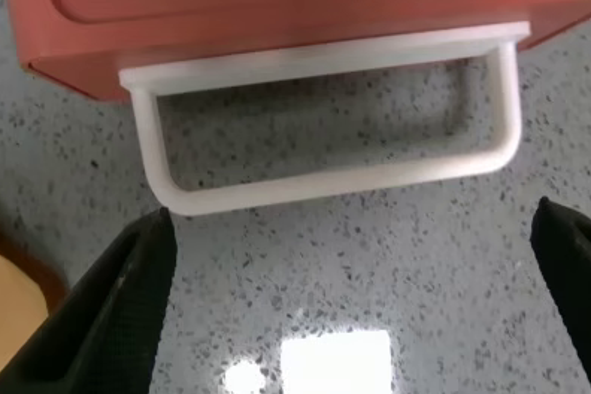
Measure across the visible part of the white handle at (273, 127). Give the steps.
Real size ≈ 14.7 cm
Opposite edges: (141, 144), (518, 98)
Size in the image = √((518 - 141)² + (144 - 98)²) = 380 px
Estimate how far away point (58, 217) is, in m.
0.219
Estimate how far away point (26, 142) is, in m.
0.215
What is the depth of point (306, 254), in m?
0.233
